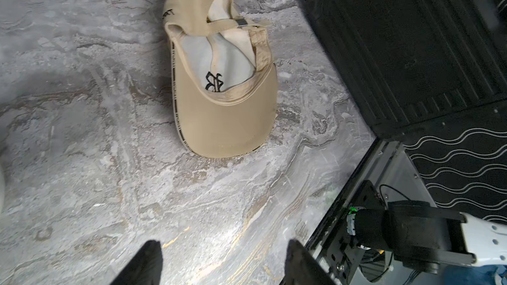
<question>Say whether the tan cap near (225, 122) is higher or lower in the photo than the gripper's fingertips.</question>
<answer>higher</answer>
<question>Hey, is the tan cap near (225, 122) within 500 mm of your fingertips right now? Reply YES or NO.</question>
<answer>YES</answer>
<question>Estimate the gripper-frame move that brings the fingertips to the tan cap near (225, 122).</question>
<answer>right by 2 mm, down by 50 mm and forward by 236 mm</answer>
